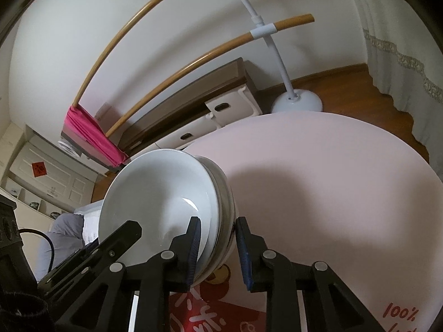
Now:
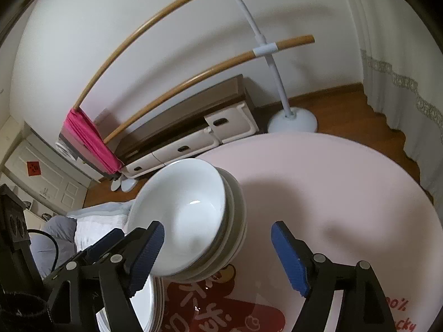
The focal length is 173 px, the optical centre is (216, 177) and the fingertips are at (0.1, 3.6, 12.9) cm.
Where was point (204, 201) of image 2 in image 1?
[188, 195]
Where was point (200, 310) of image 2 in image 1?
[195, 312]
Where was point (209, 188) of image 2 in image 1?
[191, 180]
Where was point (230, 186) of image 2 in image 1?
[215, 177]
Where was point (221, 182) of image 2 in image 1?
[205, 173]
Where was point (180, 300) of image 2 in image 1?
[175, 300]
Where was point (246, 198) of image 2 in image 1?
[243, 189]
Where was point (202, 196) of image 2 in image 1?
[185, 189]
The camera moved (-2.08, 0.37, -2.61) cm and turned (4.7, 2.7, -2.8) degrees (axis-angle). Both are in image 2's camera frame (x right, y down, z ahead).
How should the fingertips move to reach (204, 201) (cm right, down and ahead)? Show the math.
Same point in image 1: (188, 195)
Lens distortion: small
Without the rotation = (188, 195) rotated by (-4.7, -2.7, 2.8) degrees = (178, 208)
Disparity in x = 178 - 204 = -26 px
Pixels from centre = 178 - 216 = -38 px
Depth = (focal length * move right - pixels from centre * move ahead) / disparity = (173 * (-2.08) - (-38) * (-2.61)) / (-26) = (-359.84 - 99.18) / (-26) = -459.02 / (-26) = 17.7 cm
Right of the camera = (x - centre x) * depth / focal length = (204 - 216) * 17.7 / 173 = -1.2 cm
Down from the camera = (y - centre y) * depth / focal length = (201 - 177) * 17.7 / 173 = 2.5 cm
Offset = (right, down, depth) - fingertips = (-1.2, 2.5, 17.7) - (0.1, 3.6, 12.9) = (-1.3, -1.1, 4.8) cm
Between the fingers? no
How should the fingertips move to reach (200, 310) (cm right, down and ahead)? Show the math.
Same point in image 1: (195, 312)
Lens distortion: too large to triangulate
Estimated depth ≈ 16.8 cm
Right of the camera ≈ -1.9 cm
Down from the camera ≈ 16.7 cm
Offset = (right, down, depth) - fingertips = (-1.9, 16.7, 16.8) - (0.1, 3.6, 12.9) = (-2.0, 13.1, 3.9) cm
Between the fingers? no
